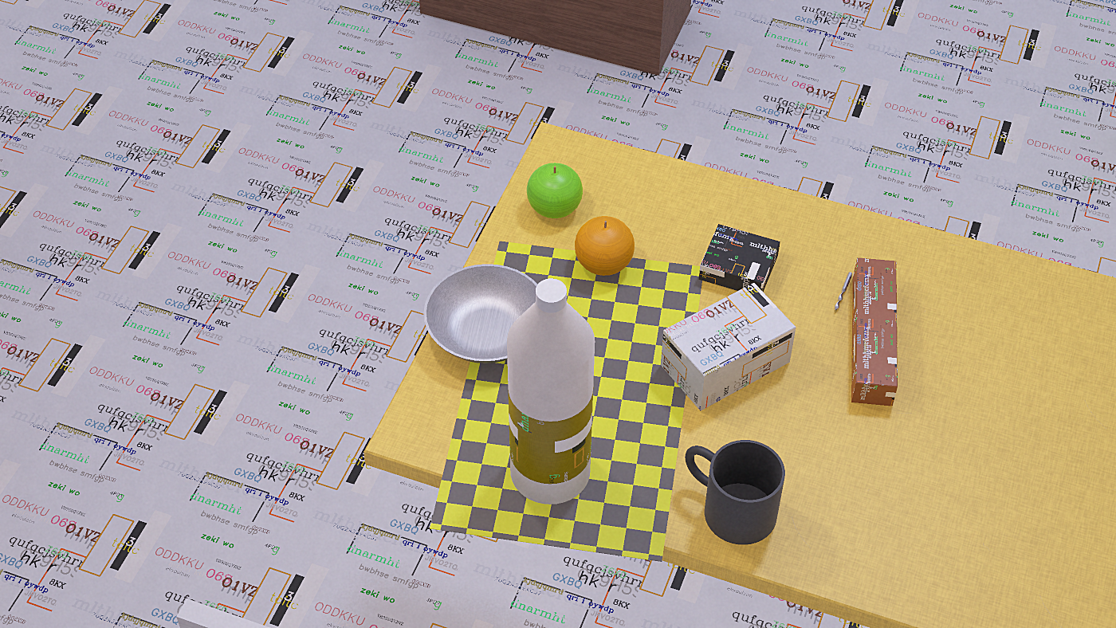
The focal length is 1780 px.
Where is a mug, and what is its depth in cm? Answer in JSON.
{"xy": [743, 481], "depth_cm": 194.3}
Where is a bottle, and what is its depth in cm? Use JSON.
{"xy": [550, 398], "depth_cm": 177.9}
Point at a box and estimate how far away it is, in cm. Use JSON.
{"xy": [727, 346], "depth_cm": 198.5}
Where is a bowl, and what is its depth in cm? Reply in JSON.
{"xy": [477, 311], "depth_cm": 209.5}
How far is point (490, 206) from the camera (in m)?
3.346
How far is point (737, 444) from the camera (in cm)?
188.6
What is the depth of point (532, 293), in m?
2.084
